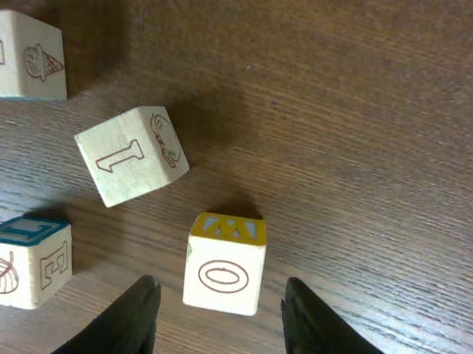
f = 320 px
The Z-marked block at (21, 257), left or right of the fingertips, and how much (centimeters)? Roughly is fine. Format: JSON Count right as positive.
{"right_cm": -8}
Along the approach vector, what's the offset from the TCP to the Z-marked block at (21, 257) (centimeters)? Roughly is fine. Format: JSON
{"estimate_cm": 3}
